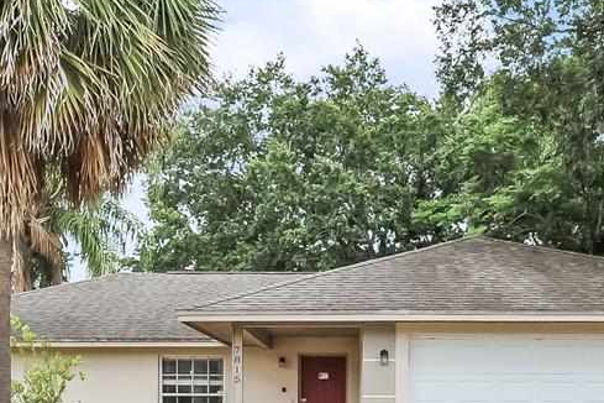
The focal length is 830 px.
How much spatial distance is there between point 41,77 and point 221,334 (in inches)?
225

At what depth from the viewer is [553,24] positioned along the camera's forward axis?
51.3ft

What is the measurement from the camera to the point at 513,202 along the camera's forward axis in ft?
72.8

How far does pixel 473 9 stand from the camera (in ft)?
55.4

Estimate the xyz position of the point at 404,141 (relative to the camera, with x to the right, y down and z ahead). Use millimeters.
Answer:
(3169, -1815, 25533)

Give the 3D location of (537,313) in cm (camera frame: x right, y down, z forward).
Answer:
(313, 148, 1071)

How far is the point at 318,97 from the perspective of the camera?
2798 centimetres

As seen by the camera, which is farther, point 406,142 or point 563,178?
point 406,142

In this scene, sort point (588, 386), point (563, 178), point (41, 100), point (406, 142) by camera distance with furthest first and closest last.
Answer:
point (406, 142) → point (563, 178) → point (588, 386) → point (41, 100)

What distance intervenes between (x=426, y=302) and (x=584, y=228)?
42.4ft

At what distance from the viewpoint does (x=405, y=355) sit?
11.2 m

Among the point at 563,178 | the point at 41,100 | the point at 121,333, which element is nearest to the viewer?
the point at 41,100

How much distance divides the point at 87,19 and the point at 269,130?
740 inches

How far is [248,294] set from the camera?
1170 cm

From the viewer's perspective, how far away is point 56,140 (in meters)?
9.12

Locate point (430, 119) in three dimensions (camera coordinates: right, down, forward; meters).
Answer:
(3.95, -2.49, 25.47)

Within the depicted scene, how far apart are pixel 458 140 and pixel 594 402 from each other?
563 inches

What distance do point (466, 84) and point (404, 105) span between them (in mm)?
9005

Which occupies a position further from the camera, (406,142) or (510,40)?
(406,142)

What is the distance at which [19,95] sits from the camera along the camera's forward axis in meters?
8.88

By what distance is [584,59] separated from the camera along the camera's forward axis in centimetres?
1455

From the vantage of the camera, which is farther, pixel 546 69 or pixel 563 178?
pixel 563 178

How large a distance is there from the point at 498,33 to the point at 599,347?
7.43m
